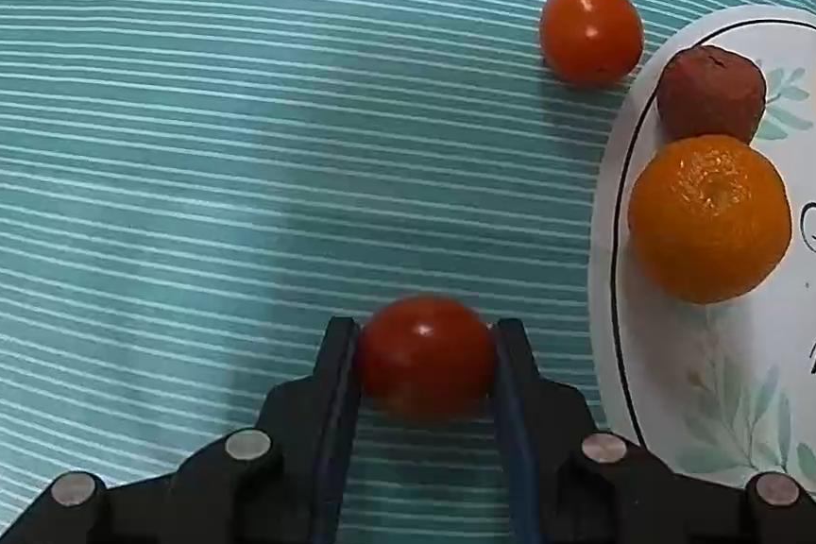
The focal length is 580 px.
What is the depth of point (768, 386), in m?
0.13
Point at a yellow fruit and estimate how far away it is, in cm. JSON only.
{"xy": [709, 210], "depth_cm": 11.2}
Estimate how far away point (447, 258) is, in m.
0.14
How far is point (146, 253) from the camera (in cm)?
12.8
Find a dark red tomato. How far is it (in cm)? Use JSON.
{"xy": [426, 350], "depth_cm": 10.6}
